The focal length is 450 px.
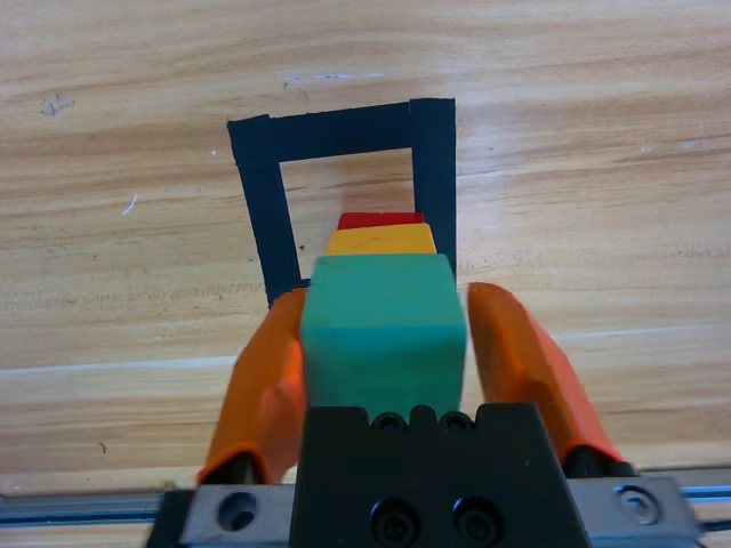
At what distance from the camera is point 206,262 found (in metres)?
0.238

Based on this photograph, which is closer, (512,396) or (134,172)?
(512,396)

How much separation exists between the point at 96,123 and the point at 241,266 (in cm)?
9.4

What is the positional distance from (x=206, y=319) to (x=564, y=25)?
225mm

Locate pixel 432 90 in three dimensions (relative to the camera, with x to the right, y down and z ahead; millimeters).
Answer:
(30, -82, 195)

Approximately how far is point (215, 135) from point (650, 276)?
0.230 m

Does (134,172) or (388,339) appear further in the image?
(134,172)

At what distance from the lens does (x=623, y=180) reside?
0.211 meters

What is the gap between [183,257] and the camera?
23.7cm

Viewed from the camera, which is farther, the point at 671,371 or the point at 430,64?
the point at 671,371

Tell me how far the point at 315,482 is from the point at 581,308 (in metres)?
0.218

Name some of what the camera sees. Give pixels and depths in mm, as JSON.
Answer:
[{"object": "green cube", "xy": [383, 331], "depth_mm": 110}]

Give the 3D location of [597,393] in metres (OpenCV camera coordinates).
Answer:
(0.141, 0.070, 0.270)

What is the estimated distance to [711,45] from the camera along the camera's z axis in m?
0.184

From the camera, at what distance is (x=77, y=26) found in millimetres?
188

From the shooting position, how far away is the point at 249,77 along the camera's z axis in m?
0.195

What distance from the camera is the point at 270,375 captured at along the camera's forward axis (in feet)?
0.329

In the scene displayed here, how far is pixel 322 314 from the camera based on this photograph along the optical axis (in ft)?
0.374
